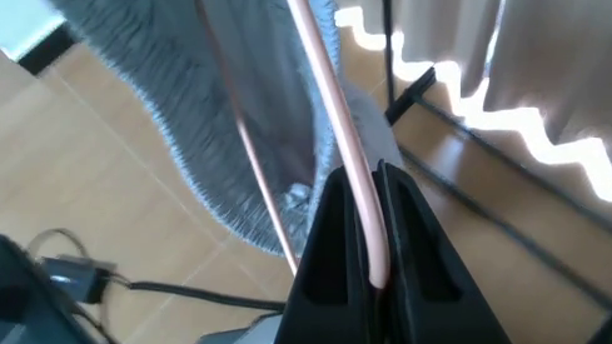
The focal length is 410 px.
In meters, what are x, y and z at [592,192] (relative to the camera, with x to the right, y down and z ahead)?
(0.719, 0.049, 0.958)

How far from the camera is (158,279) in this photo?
1183 mm

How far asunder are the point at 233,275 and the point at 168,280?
0.200m

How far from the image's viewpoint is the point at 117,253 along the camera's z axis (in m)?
1.259

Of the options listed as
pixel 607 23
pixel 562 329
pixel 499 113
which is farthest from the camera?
pixel 499 113

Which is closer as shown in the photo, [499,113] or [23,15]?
[499,113]

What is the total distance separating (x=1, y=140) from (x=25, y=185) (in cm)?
25.7

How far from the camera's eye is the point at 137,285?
119.3 centimetres

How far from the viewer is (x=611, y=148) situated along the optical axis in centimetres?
86.3

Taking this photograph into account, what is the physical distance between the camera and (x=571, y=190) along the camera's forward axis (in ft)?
3.199

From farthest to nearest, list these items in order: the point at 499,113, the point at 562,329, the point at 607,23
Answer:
the point at 499,113
the point at 562,329
the point at 607,23

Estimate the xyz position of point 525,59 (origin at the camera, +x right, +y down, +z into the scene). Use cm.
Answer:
(48.8, -25.1, 87.8)

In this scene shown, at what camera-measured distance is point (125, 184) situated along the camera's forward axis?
53.20 inches

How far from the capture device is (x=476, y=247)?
0.987 m

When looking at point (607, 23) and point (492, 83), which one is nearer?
point (607, 23)

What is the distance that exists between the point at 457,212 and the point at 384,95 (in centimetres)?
42.1

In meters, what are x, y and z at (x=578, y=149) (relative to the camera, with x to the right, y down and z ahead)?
(0.681, -0.057, 0.961)

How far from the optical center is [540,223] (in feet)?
3.175

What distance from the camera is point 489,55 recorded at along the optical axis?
0.920m

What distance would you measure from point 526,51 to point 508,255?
0.480m

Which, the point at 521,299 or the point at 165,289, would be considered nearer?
the point at 521,299

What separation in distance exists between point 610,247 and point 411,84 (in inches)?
26.65
